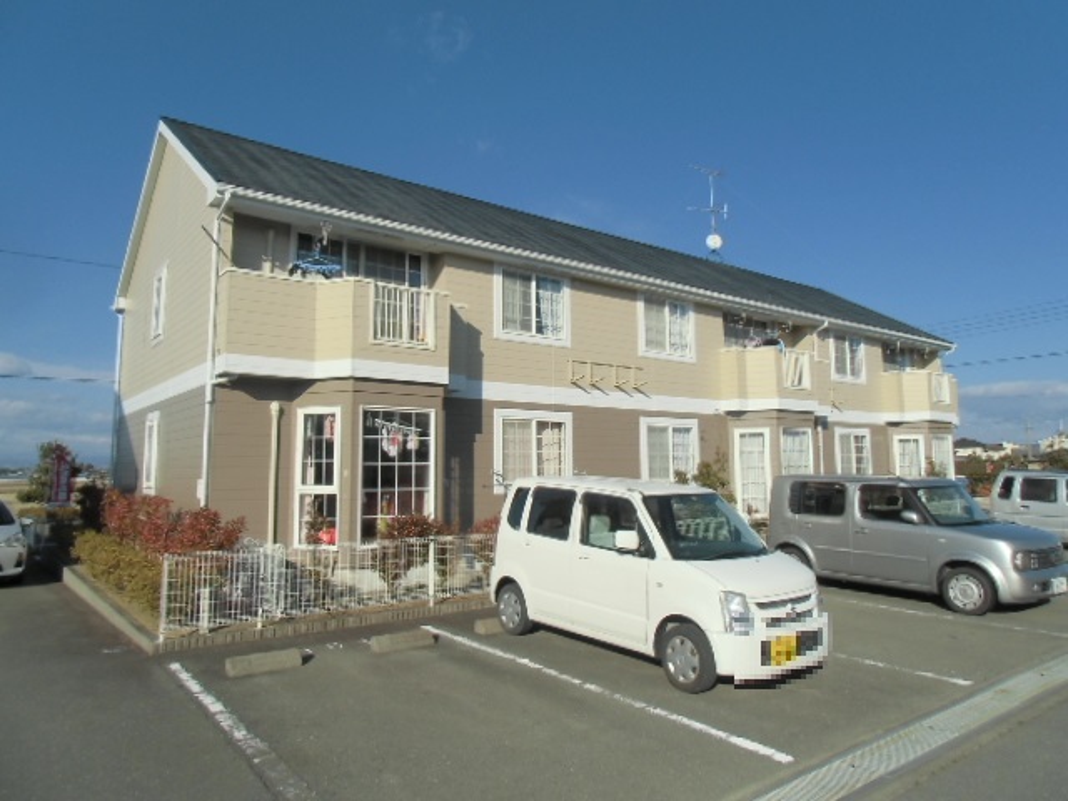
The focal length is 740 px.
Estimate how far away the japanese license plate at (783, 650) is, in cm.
547.8
